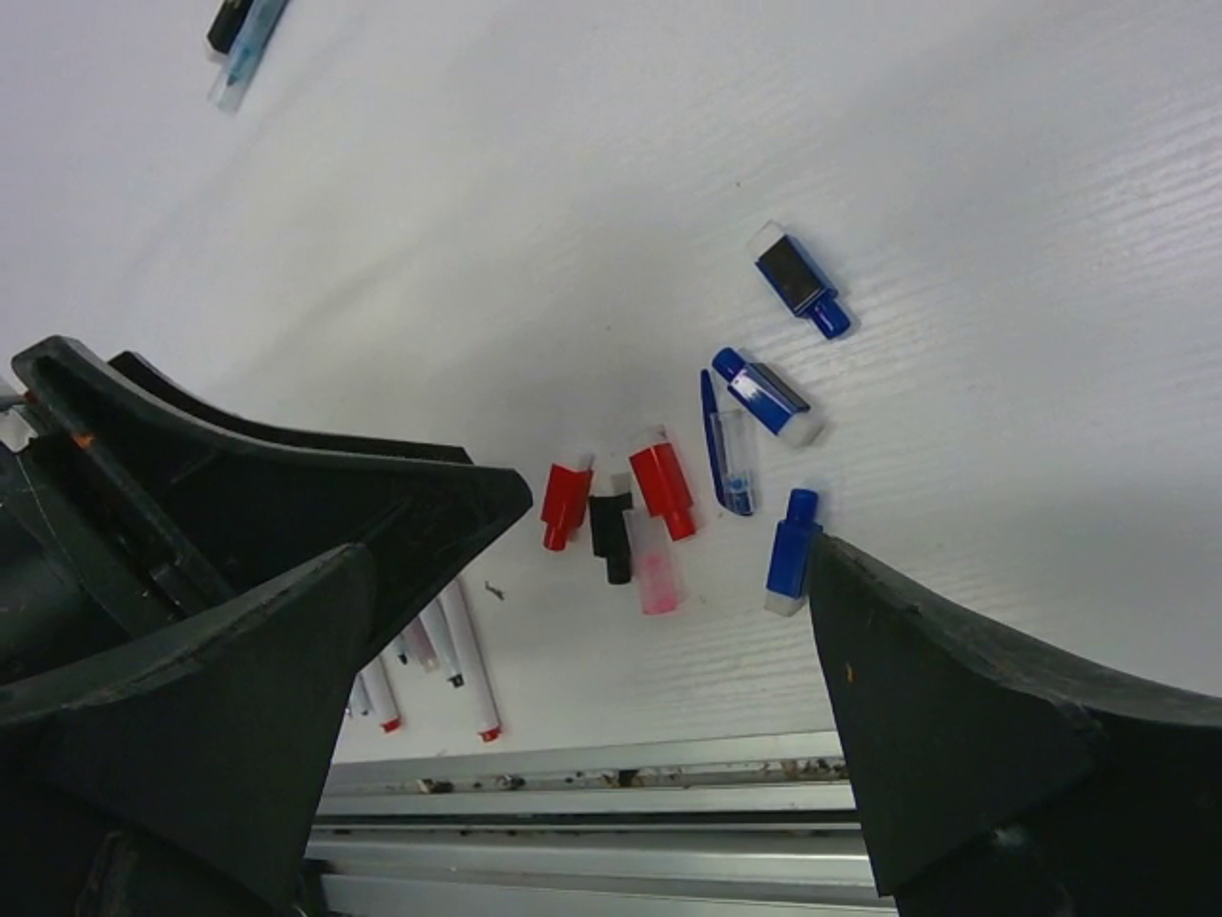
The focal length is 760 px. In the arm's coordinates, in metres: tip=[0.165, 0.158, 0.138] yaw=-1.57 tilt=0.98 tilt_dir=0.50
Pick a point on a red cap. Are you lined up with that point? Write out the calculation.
Red cap: at (655, 463)
Where the gripper would land if it went straight down: (800, 505)
Gap right in the picture ≈ -0.051 m
Gap up in the picture ≈ 0.012 m
Picture right, in the arm's axes = (cos(yaw), sin(yaw)) = (cos(-1.57), sin(-1.57)) = (0.001, -1.000)
Picture up, in the arm's axes = (-sin(yaw), cos(yaw)) = (1.000, 0.001)
Move = gap right × picture right + gap up × picture up = -0.051 × (0.001, -1.000) + 0.012 × (1.000, 0.001) = (0.012, 0.051) m
Goal = tip + move = (0.165, 0.158) + (0.012, 0.051) = (0.177, 0.209) m
Length of the move = √(0.012² + 0.051²) = 0.052 m
Lined up (within 0.02 m)? 0.052 ≥ 0.02, so no
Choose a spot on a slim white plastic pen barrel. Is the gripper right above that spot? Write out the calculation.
Slim white plastic pen barrel: at (478, 673)
Where the gripper would land if it went straight down: (800, 505)
Gap right in the picture ≈ -0.151 m
Gap up in the picture ≈ -0.084 m
Picture right, in the arm's axes = (cos(yaw), sin(yaw)) = (cos(-1.57), sin(-1.57)) = (0.001, -1.000)
Picture up, in the arm's axes = (-sin(yaw), cos(yaw)) = (1.000, 0.001)
Move = gap right × picture right + gap up × picture up = -0.151 × (0.001, -1.000) + (-0.084) × (1.000, 0.001) = (-0.084, 0.151) m
Goal = tip + move = (0.165, 0.158) + (-0.084, 0.151) = (0.081, 0.309) m
Length of the move = √((-0.084)² + 0.151²) = 0.173 m
Lined up (within 0.02 m)? 0.173 ≥ 0.02, so no
